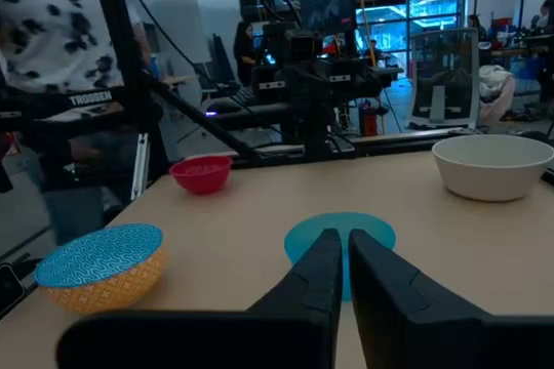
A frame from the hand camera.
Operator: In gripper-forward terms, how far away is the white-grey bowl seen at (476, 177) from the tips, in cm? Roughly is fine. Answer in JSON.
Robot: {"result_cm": 34}
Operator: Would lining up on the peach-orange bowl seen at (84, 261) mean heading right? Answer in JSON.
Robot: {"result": false}
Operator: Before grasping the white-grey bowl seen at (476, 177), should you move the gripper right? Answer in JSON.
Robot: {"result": true}
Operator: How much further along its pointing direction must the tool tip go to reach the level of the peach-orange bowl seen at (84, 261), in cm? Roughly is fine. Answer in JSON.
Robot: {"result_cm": 23}
